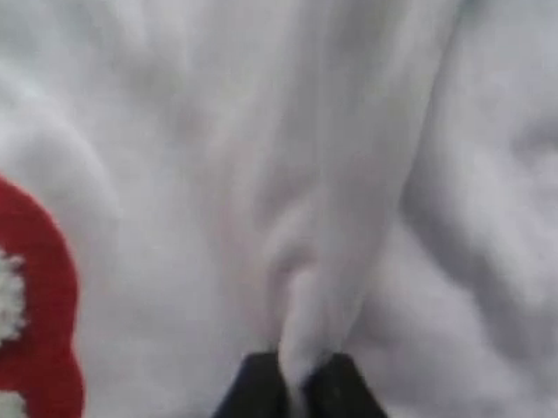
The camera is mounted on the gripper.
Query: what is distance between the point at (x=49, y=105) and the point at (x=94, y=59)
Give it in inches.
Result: About 0.5 in.
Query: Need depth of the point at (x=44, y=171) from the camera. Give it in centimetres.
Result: Somewhere near 13.4 cm.
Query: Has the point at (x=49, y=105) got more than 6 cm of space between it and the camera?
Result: Yes
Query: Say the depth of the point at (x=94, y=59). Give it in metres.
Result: 0.137 m, roughly.
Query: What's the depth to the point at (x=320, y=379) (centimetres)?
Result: About 10.2 cm.
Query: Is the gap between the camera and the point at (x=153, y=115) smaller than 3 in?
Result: No
